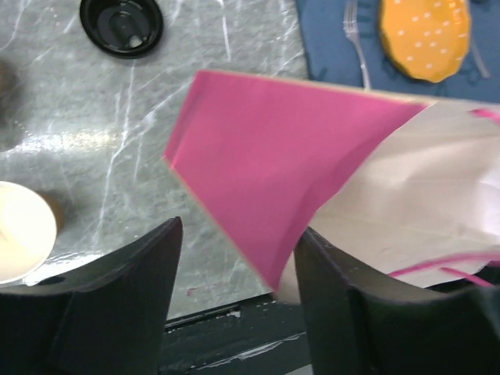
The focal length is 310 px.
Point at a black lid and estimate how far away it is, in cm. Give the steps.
Pixel: (126, 27)
Edge pixels: (84, 29), (162, 29)
Span in pixels = 162 - 84 = 78 px
Real span ≈ 8.4 cm
Depth = focal length · real span / span in pixels = 310 · 8.4 / 78 = 33.4 cm
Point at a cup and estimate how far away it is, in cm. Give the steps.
Pixel: (28, 223)
Edge pixels: (28, 189), (28, 273)
Span in pixels = 273 - 189 = 84 px
Real span ≈ 7.5 cm
Depth = focal length · real span / span in pixels = 310 · 7.5 / 84 = 27.7 cm
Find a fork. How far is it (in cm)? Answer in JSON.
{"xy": [351, 30], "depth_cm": 47.1}
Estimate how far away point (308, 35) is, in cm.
44.2
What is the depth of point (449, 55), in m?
0.536
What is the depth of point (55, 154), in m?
0.347
